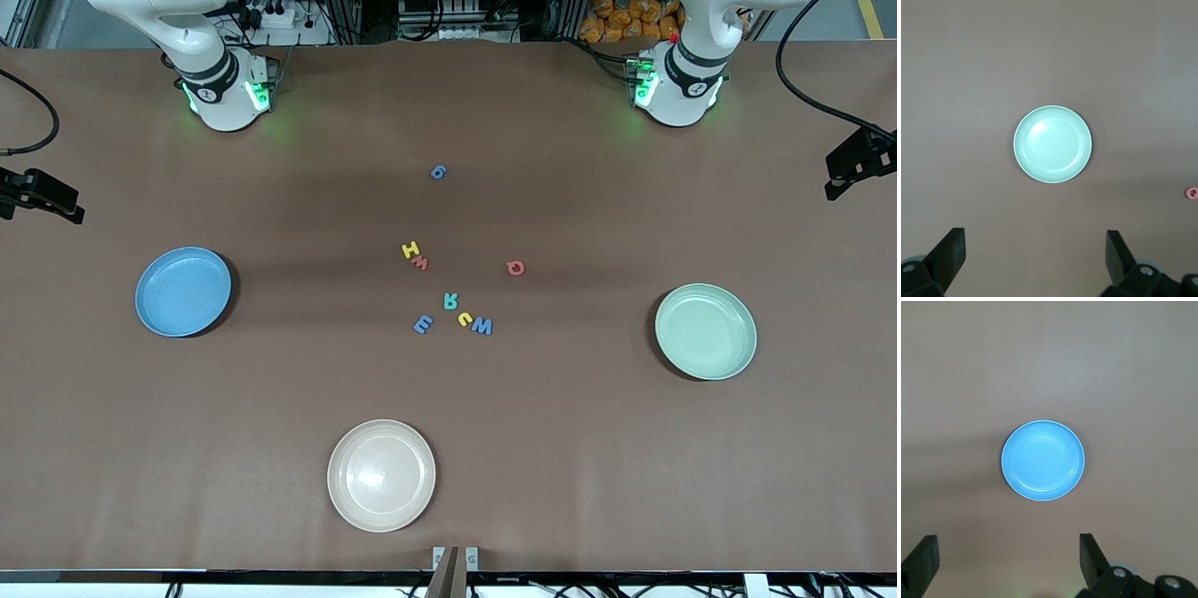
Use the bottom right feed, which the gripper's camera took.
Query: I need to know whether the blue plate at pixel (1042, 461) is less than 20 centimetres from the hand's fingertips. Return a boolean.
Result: False
